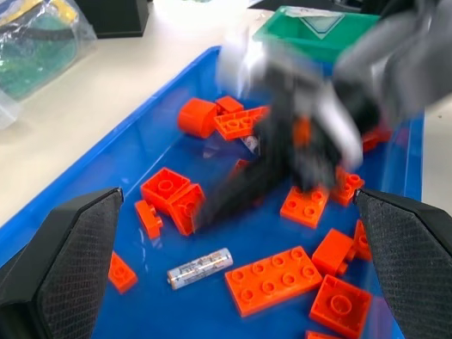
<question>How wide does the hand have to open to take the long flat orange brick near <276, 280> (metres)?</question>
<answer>around 0.030 m</answer>
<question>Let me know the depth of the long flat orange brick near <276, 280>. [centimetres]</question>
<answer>around 22.3 cm</answer>
